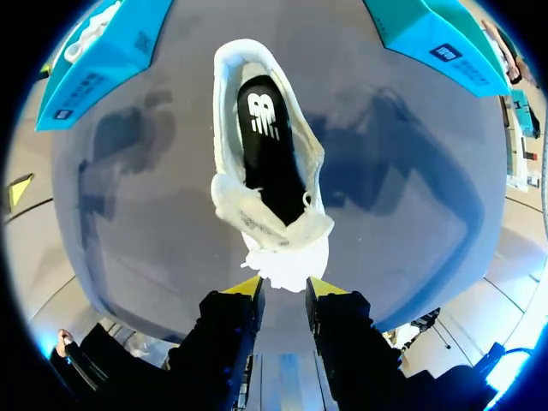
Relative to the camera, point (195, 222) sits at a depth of 24.4 centimeters.
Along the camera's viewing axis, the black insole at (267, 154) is 19.0 centimeters out.
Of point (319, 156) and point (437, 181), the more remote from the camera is point (437, 181).
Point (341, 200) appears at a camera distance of 24.8 centimeters.
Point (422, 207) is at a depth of 25.9 centimeters.
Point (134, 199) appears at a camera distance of 22.7 centimeters.
